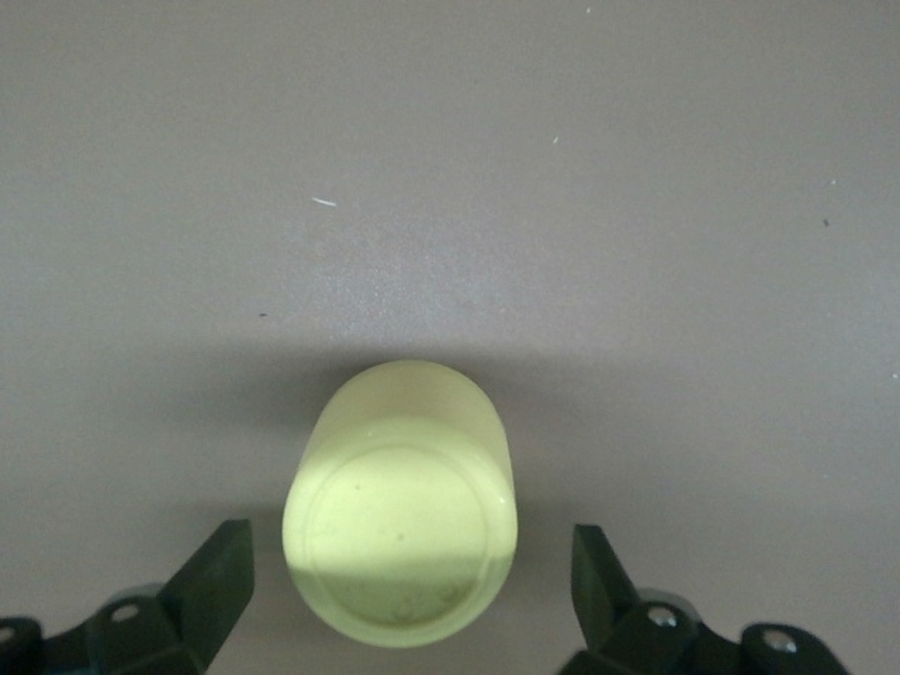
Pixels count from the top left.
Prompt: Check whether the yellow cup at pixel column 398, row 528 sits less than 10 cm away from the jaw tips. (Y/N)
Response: Y.

